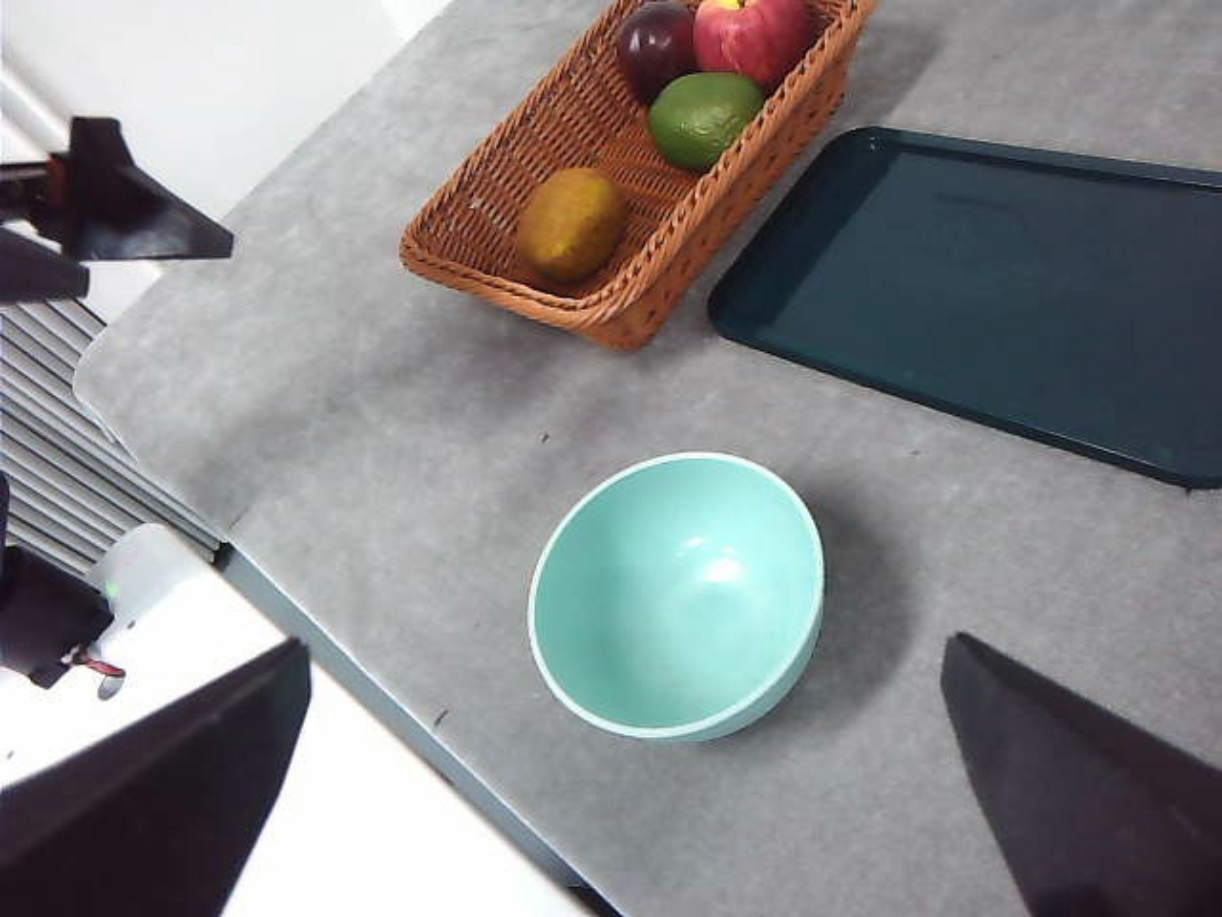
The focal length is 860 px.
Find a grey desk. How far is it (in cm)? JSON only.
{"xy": [380, 419], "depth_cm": 54.1}
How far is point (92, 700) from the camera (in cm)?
49.4
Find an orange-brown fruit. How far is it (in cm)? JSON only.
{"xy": [568, 224], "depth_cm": 48.5}
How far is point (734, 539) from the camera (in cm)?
38.1
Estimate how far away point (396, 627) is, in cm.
44.3
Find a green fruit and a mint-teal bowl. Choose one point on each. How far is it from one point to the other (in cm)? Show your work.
Green fruit: at (707, 121), depth ≈ 49.3 cm
Mint-teal bowl: at (676, 597), depth ≈ 38.8 cm
Offset across the image ≈ 25.6 cm
Depth offset = 49.3 - 38.8 = 10.5 cm
Straight-line distance = √(offset across the image² + depth offset²) = √(25.6² + 10.5²) = 27.7 cm
